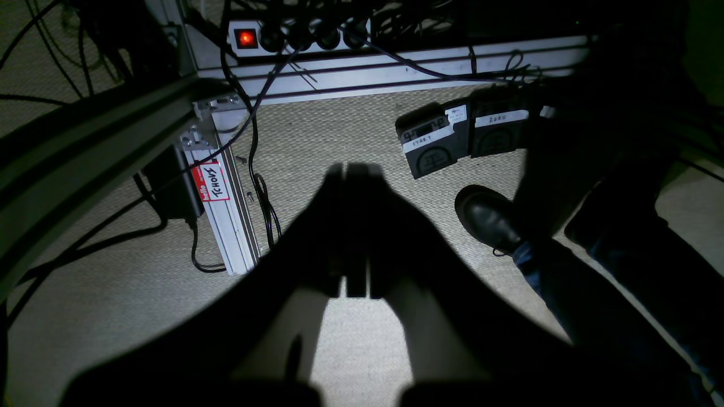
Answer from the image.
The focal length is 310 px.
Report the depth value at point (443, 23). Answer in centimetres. Approx. 48.3 centimetres
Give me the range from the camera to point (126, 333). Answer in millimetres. Approx. 845 millimetres
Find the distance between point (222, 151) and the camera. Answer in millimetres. Approx. 534 millimetres
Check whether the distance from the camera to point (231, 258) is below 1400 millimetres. Yes
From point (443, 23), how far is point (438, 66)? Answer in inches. Approx. 2.5 inches
